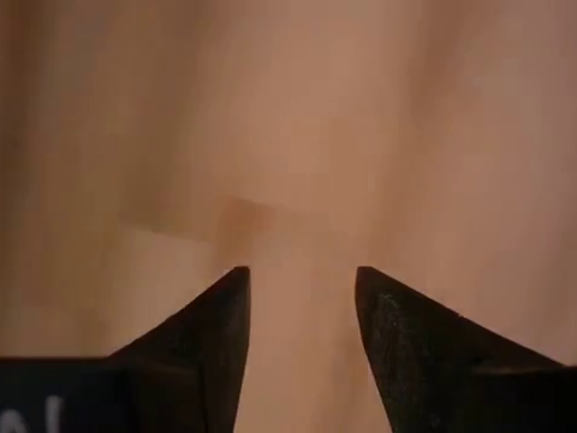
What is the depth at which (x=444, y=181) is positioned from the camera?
0.225 m

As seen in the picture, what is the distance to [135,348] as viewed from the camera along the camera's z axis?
0.206 feet

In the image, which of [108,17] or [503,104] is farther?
[503,104]

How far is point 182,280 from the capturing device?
0.659ft

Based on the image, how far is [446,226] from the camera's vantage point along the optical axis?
0.230 metres

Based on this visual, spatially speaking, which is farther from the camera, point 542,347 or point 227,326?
point 542,347

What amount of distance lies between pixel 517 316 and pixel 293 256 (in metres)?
0.152

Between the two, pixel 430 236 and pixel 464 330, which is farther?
pixel 430 236

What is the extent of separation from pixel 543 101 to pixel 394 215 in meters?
0.113

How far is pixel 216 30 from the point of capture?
0.620ft

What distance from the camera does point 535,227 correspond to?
24.3 centimetres

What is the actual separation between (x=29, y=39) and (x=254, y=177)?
4.75 inches

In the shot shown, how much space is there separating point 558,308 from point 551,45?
16.2 centimetres

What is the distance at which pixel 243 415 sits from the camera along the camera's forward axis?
0.218 m

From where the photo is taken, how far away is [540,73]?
0.753ft

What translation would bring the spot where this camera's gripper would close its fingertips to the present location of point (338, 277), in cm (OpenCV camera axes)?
(2.2, 1.4, 11.0)

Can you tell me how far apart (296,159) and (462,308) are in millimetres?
137

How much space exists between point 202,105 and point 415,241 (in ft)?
0.456

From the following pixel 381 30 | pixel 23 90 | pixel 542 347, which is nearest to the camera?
pixel 23 90

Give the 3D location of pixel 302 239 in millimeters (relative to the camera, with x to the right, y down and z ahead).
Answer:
(7, 13, 212)

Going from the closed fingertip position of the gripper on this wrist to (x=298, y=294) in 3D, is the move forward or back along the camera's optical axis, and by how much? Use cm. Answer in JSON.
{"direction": "forward", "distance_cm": 10.6}

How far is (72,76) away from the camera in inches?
6.99

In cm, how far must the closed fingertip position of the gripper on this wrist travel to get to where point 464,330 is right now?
4.7

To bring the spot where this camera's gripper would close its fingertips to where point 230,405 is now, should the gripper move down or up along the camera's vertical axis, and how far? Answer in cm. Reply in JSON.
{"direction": "down", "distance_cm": 1.9}

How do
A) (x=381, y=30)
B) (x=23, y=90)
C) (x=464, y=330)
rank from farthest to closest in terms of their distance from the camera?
(x=381, y=30) > (x=23, y=90) > (x=464, y=330)

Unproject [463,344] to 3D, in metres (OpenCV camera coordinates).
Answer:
(0.029, 0.021, 0.065)

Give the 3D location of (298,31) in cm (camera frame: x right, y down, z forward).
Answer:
(0.5, -9.3, 19.7)
